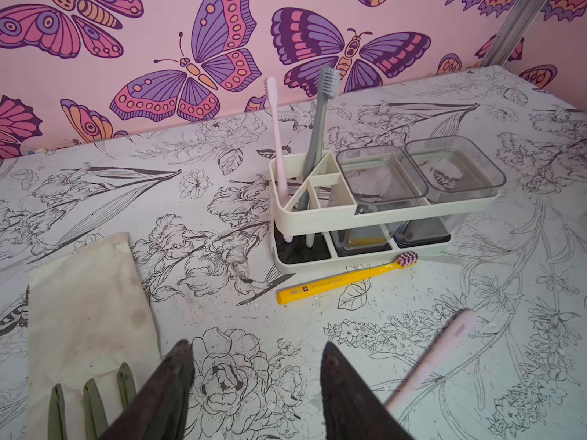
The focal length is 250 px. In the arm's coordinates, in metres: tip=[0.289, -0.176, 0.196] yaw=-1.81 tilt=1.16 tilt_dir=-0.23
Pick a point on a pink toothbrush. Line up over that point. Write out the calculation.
Pink toothbrush: pixel (457, 332)
Going straight down, the gripper lands at: (262, 402)
Offset right in the image ~ 0.206 m
Offset up in the image ~ 0.053 m
Image right, in the arm's axes = (cos(yaw), sin(yaw)) = (cos(-1.81), sin(-1.81)) = (-0.237, -0.972)
Image up, in the arm's axes = (-sin(yaw), cos(yaw)) = (0.972, -0.237)
Move = offset right * image right + offset up * image up = 0.206 * (-0.237, -0.972) + 0.053 * (0.972, -0.237) = (0.003, -0.213) m
Target = tip + move = (0.289, -0.176) + (0.003, -0.213) = (0.292, -0.389) m
Distance to move = sqrt(0.003**2 + (-0.213)**2) = 0.213 m
Already lined up (within 0.02 m)? 0.213 >= 0.02, so no
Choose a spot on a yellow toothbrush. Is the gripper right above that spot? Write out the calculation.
Yellow toothbrush: pixel (320, 286)
Going straight down, the gripper lands at: (262, 402)
Offset right in the image ~ 0.072 m
Offset up in the image ~ 0.104 m
Image right, in the arm's axes = (cos(yaw), sin(yaw)) = (cos(-1.81), sin(-1.81)) = (-0.237, -0.972)
Image up, in the arm's axes = (-sin(yaw), cos(yaw)) = (0.972, -0.237)
Move = offset right * image right + offset up * image up = 0.072 * (-0.237, -0.972) + 0.104 * (0.972, -0.237) = (0.084, -0.095) m
Target = tip + move = (0.289, -0.176) + (0.084, -0.095) = (0.373, -0.271) m
Distance to move = sqrt(0.084**2 + (-0.095)**2) = 0.127 m
Lined up (within 0.02 m)? 0.127 >= 0.02, so no
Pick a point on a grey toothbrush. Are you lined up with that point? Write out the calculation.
Grey toothbrush: pixel (330, 75)
Going straight down, the gripper lands at: (262, 402)
Offset right in the image ~ 0.068 m
Offset up in the image ~ 0.210 m
Image right, in the arm's axes = (cos(yaw), sin(yaw)) = (cos(-1.81), sin(-1.81)) = (-0.237, -0.972)
Image up, in the arm's axes = (-sin(yaw), cos(yaw)) = (0.972, -0.237)
Move = offset right * image right + offset up * image up = 0.068 * (-0.237, -0.972) + 0.210 * (0.972, -0.237) = (0.188, -0.116) m
Target = tip + move = (0.289, -0.176) + (0.188, -0.116) = (0.477, -0.292) m
Distance to move = sqrt(0.188**2 + (-0.116)**2) = 0.221 m
Lined up (within 0.02 m)? 0.221 >= 0.02, so no
